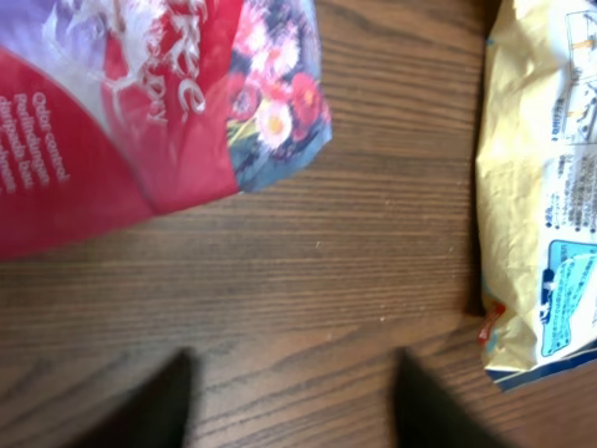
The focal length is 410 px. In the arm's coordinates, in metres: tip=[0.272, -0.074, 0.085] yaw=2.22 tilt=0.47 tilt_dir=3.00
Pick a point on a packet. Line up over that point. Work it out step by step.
Packet: at (575, 64)
Going straight down, the gripper lands at: (213, 270)
Gap right in the image ≈ 0.164 m
Gap up in the image ≈ 0.097 m
Image right, in the arm's axes = (cos(yaw), sin(yaw)) = (cos(2.22), sin(2.22)) = (-0.605, 0.797)
Image up, in the arm's axes = (-sin(yaw), cos(yaw)) = (-0.797, -0.605)
Move = gap right · image right + gap up · image up = 0.164 · (-0.605, 0.797) + 0.097 · (-0.797, -0.605) = (-0.177, 0.072) m
Goal = tip + move = (0.272, -0.074) + (-0.177, 0.072) = (0.095, -0.002) m
Length of the move = √((-0.177)² + 0.072²) = 0.191 m
Lined up before the move (within 0.02 m)? 0.191 ≥ 0.02, so no
